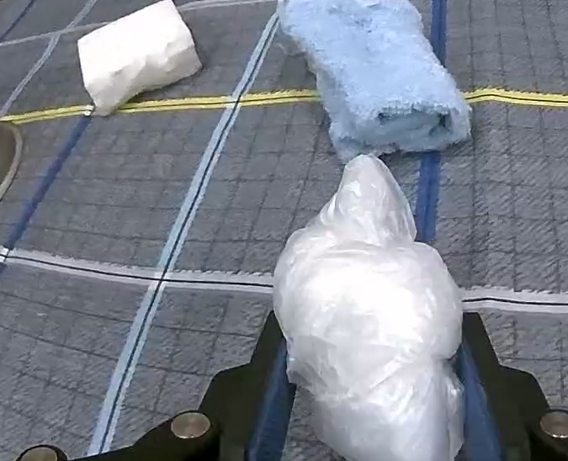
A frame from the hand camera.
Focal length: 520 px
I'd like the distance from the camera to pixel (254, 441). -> 3.2 inches.
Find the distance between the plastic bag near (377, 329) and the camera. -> 3.8 inches.
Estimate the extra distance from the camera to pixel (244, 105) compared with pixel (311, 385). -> 6.6 inches.
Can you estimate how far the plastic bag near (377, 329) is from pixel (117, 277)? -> 6.0 inches.
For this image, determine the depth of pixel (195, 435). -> 3.2 inches.
